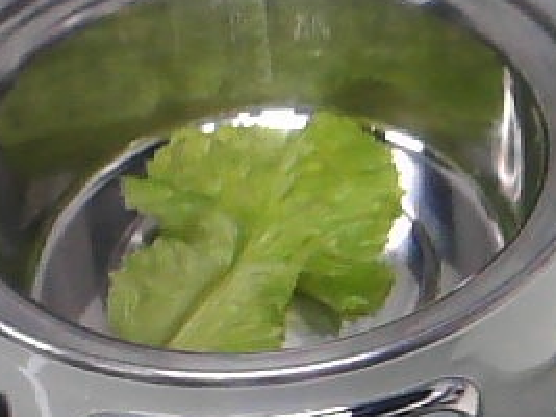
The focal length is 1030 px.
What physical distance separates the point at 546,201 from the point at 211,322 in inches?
4.93

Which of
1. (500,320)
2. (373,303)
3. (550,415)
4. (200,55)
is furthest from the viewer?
(200,55)

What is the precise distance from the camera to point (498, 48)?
382 millimetres

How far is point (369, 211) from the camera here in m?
0.389

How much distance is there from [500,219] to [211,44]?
5.60 inches

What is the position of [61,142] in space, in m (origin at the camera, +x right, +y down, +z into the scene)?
(-0.086, -0.026, 0.415)

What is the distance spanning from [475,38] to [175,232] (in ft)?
0.446

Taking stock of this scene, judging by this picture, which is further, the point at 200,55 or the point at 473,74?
the point at 200,55

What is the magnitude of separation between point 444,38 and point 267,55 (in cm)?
8.0

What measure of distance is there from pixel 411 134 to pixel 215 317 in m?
0.131

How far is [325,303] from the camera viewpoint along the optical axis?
384 millimetres

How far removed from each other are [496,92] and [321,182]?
77 mm

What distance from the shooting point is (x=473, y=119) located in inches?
16.19

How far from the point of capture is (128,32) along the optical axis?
1.384 feet

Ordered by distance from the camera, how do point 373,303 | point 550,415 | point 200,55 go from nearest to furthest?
point 550,415
point 373,303
point 200,55

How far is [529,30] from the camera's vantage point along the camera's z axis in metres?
0.374

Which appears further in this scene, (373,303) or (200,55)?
(200,55)

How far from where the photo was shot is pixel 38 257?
40.5cm

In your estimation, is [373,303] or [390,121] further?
[390,121]

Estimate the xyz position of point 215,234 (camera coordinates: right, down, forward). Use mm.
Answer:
(-23, 10, 383)

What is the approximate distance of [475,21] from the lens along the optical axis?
0.391 m

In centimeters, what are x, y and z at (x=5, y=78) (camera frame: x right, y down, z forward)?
(-10.1, -4.8, 38.6)

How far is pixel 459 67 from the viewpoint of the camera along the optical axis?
405 millimetres
